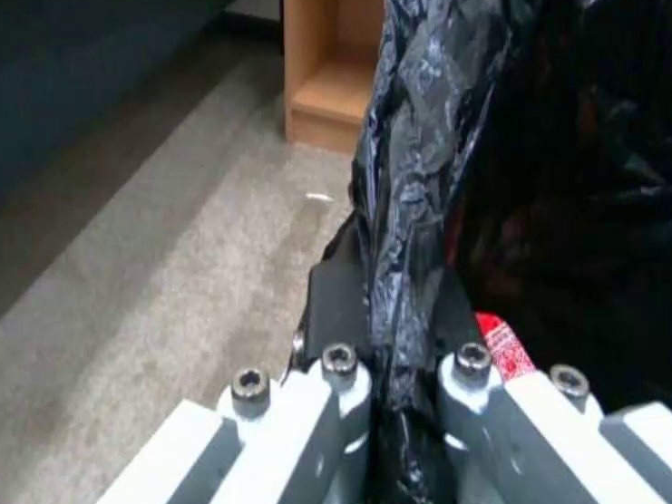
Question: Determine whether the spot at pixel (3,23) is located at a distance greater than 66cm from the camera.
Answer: no

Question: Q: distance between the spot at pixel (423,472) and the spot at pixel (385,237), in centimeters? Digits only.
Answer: 4.1

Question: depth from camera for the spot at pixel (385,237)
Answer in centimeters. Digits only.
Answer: 10.8

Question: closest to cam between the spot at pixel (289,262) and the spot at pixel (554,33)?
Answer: spot at pixel (554,33)

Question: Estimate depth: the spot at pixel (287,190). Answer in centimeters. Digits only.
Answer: 77.5

